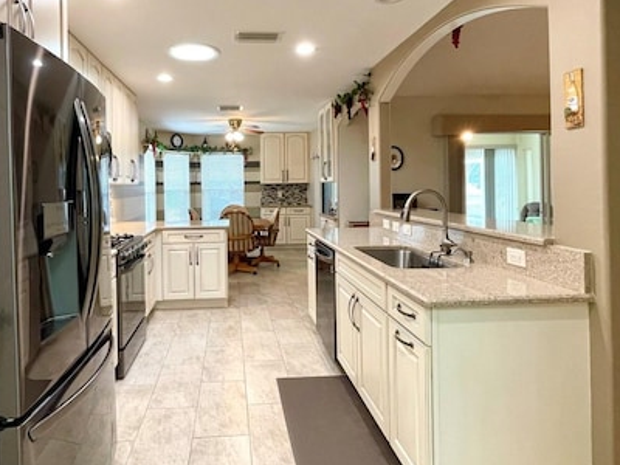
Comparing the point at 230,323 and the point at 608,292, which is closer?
the point at 608,292

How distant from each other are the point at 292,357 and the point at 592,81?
2.58 meters

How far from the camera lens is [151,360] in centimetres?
319

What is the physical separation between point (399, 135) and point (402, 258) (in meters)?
3.04

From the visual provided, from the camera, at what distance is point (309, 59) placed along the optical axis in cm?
356

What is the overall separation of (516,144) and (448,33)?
426 centimetres

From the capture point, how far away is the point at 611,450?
1.80 m

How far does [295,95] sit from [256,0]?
268 cm

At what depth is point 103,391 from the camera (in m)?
1.68

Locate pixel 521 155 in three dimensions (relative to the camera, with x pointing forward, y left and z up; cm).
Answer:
(661, -304, 119)

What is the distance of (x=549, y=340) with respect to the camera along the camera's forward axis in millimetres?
1797

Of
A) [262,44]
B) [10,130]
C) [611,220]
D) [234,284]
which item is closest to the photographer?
[10,130]

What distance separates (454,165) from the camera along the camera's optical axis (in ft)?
18.6

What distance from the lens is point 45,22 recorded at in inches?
62.8

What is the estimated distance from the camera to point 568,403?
6.01 ft

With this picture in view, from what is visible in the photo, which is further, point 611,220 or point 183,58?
point 183,58

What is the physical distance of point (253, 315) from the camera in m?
4.39

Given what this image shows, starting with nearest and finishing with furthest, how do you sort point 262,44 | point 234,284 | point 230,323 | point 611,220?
point 611,220, point 262,44, point 230,323, point 234,284

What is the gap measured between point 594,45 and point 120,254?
8.99 ft

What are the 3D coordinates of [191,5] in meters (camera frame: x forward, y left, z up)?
(2.31, 0.72, 1.38)

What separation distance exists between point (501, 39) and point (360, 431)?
3.12 m

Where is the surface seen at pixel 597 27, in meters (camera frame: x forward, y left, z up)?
(1.63, -1.04, 0.77)
